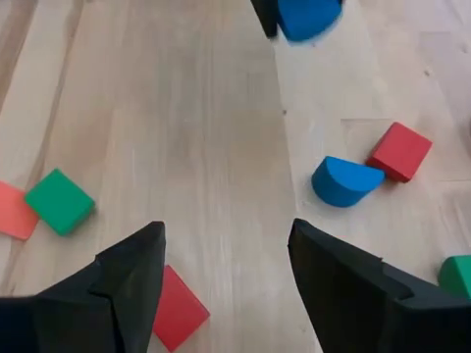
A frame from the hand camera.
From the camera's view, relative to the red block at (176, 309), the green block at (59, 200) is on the left.
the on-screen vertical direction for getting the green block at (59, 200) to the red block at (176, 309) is down
